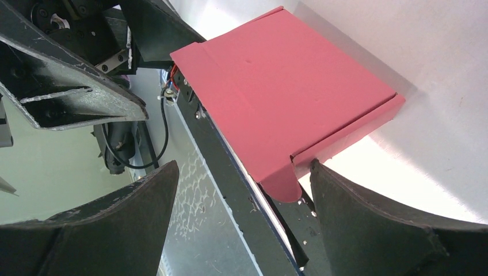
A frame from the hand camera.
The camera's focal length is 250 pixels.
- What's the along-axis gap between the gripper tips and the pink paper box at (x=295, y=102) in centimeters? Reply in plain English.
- Depth-wise, along the approach, the pink paper box at (x=295, y=102) lies in front of the fingers by 3.0 cm.
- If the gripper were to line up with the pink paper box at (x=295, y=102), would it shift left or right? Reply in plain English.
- To grasp the pink paper box at (x=295, y=102), the jaws have to slide right.
